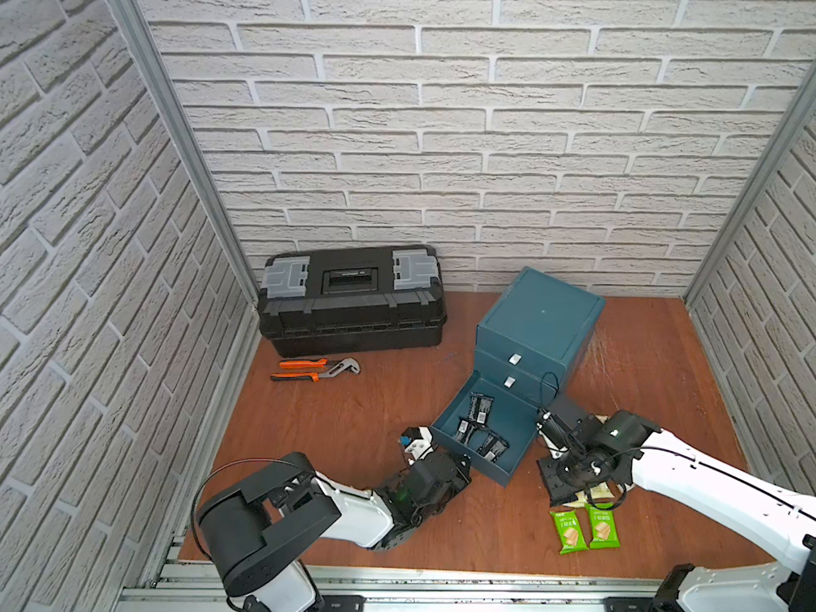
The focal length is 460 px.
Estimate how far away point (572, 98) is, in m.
0.875
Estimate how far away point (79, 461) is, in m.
0.678
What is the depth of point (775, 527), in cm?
44.5
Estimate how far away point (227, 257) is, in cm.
112.5
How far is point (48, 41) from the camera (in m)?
0.616
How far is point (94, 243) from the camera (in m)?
0.698
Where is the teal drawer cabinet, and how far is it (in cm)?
(530, 342), 84.4 cm
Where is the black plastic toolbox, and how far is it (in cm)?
(341, 300), 98.7 cm
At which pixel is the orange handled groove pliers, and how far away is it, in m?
(323, 367), 1.070 m
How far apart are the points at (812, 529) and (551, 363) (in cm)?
44.5
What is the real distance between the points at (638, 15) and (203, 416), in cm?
116.4
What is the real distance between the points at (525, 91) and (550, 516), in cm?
80.3
